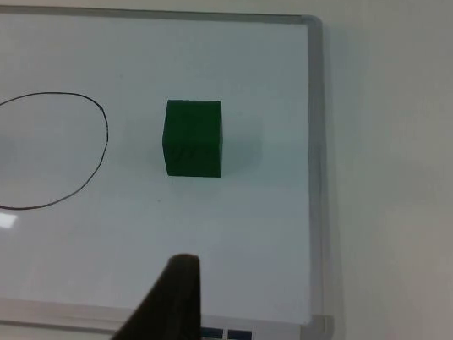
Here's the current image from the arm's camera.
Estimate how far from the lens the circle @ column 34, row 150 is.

Approx. 49.7 centimeters

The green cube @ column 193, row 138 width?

Approx. 5.0 centimeters

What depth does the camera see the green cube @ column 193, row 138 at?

Approx. 43.0 centimeters

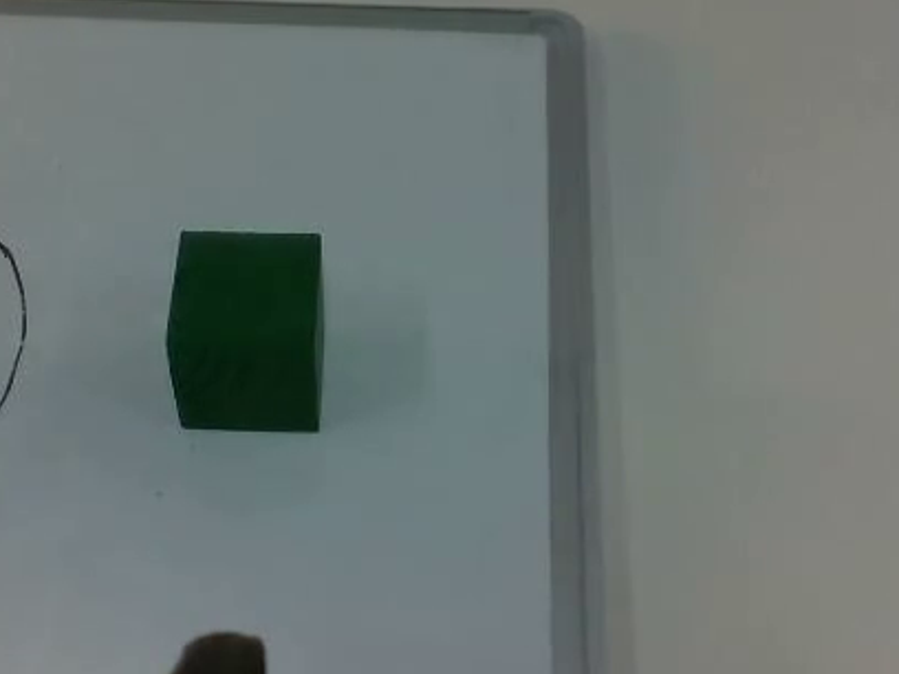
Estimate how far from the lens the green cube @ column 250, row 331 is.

Approx. 42.9 centimeters

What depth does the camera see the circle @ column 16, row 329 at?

Approx. 50.3 centimeters

